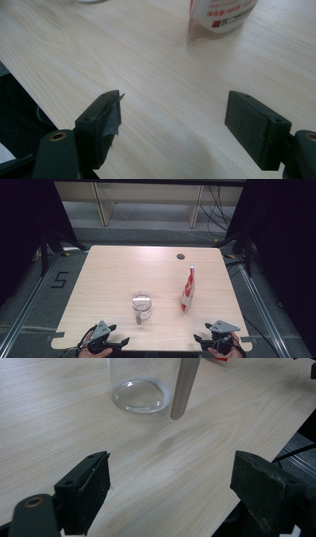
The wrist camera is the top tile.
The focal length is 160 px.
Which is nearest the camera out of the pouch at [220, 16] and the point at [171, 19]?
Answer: It's the pouch at [220, 16].
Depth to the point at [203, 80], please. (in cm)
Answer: About 16.3 cm.
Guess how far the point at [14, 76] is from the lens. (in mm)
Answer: It's 173 mm away.
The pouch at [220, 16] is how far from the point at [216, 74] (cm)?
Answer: roughly 5.8 cm
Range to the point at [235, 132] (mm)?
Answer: It's about 90 mm away.
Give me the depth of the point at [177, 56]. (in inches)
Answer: Roughly 7.1 in.
